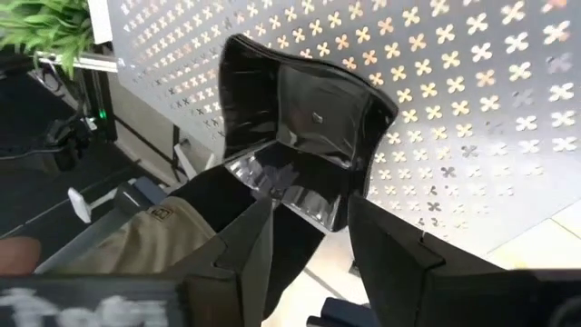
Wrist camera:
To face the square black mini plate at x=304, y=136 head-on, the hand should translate 1mm to the left and 5mm up.
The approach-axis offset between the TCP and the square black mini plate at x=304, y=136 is 82mm.
